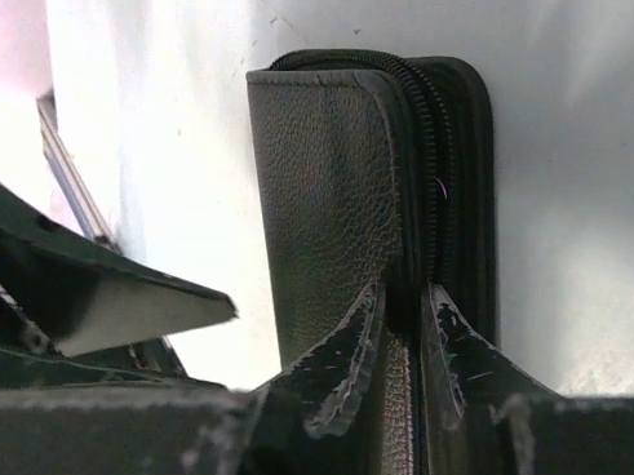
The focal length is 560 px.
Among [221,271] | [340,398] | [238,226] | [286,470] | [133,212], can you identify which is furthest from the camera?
[133,212]

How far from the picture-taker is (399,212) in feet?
0.458

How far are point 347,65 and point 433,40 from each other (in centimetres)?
2.6

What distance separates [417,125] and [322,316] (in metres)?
0.081

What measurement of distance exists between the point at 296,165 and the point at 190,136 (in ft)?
0.521

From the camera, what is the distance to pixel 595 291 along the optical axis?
12.9cm

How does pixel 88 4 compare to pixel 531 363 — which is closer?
pixel 531 363

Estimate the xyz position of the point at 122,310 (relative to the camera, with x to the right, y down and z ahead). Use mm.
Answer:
(-80, 30, 249)

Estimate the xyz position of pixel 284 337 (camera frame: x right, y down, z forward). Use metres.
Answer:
(-0.012, 0.040, 0.226)

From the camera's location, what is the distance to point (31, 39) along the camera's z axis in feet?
2.029

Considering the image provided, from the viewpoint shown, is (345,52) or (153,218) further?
(153,218)

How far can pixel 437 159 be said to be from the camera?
14.0 cm

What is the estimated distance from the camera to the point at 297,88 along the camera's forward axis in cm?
17.2

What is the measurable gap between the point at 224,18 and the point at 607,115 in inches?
7.52

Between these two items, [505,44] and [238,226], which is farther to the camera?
[238,226]

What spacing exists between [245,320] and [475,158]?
212 millimetres

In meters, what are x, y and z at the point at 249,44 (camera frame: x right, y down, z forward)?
(-0.028, -0.083, 0.245)

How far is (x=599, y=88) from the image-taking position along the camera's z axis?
11.6 cm

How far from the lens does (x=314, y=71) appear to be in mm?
163

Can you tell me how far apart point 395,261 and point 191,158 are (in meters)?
0.214

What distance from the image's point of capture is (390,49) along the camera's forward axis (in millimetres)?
171

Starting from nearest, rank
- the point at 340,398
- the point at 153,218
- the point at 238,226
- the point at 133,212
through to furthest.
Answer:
the point at 340,398 < the point at 238,226 < the point at 153,218 < the point at 133,212

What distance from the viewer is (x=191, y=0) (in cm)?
28.2
